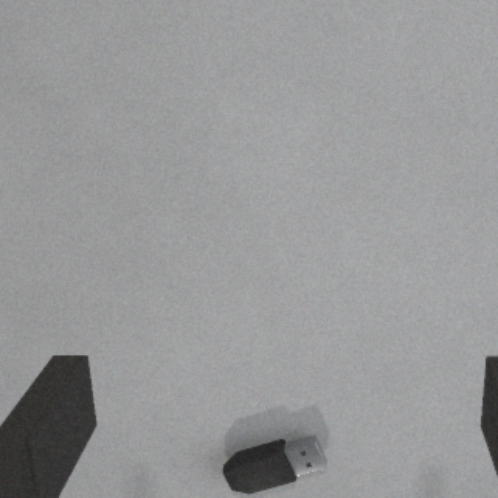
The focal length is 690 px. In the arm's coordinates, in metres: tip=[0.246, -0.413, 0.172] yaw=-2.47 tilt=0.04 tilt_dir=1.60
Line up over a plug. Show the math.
Plug: at (273, 464)
Where the gripper would land: (306, 260)
Error right in the picture ≈ -0.012 m
Error up in the picture ≈ -0.076 m
Picture right, in the arm's axes = (cos(yaw), sin(yaw)) = (cos(-2.47), sin(-2.47)) = (-0.783, -0.622)
Picture up, in the arm's axes = (-sin(yaw), cos(yaw)) = (0.622, -0.783)
Move = error right × picture right + error up × picture up = -0.012 × (-0.783, -0.622) + (-0.076) × (0.622, -0.783) = (-0.038, 0.067) m
Goal = tip + move = (0.246, -0.413) + (-0.038, 0.067) = (0.208, -0.346) m
Length of the move = √((-0.038)² + 0.067²) = 0.077 m
Lined up before the move (within 0.02 m)? 0.077 ≥ 0.02, so no
